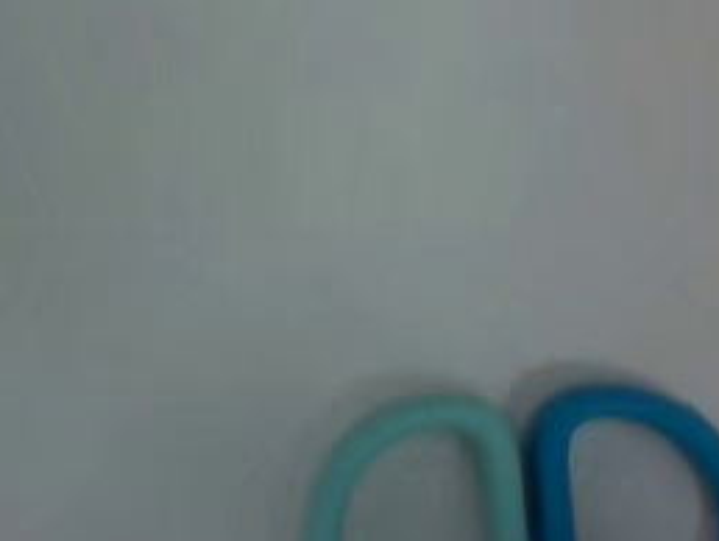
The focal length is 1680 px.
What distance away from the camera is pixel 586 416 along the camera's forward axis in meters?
0.208

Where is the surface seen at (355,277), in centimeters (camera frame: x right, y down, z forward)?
(0.0, 0.1, 21.0)

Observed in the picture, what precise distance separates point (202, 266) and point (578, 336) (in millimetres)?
47

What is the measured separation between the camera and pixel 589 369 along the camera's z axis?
21.1 cm

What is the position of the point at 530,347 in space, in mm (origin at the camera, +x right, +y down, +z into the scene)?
(21, 9, 211)

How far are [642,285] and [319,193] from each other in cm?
4.1

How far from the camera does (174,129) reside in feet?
0.689

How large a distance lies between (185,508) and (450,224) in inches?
1.88

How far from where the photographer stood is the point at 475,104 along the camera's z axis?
21.3 centimetres

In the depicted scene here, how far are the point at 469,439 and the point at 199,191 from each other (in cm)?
4.5

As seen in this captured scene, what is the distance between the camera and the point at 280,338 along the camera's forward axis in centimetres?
20.9

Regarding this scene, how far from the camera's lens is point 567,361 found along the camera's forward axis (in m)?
0.211

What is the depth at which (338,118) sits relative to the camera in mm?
211

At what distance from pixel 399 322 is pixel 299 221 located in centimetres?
1.7

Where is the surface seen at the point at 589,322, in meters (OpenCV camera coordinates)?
(0.028, 0.006, 0.212)

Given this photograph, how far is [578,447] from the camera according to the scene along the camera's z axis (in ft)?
0.695

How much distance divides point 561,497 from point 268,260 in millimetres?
45

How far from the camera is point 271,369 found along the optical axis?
209 millimetres
